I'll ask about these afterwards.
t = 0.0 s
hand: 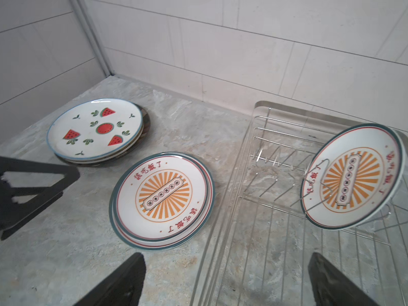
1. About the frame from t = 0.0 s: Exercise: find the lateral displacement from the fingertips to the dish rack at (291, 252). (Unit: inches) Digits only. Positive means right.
+5.1
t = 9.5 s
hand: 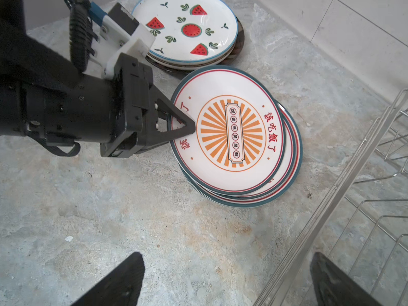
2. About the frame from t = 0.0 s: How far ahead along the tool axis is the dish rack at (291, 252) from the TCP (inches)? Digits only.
5.9
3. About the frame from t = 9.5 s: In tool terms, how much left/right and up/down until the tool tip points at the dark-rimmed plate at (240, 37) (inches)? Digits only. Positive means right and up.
(+1.7, +5.9)
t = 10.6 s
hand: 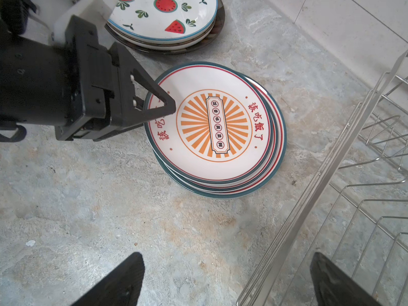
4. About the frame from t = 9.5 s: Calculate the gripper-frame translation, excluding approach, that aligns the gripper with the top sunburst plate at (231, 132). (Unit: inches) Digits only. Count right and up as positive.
(+0.7, +0.4)
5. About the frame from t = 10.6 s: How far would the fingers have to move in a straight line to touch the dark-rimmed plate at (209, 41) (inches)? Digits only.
13.0
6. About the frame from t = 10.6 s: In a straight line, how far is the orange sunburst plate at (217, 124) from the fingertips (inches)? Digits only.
7.6
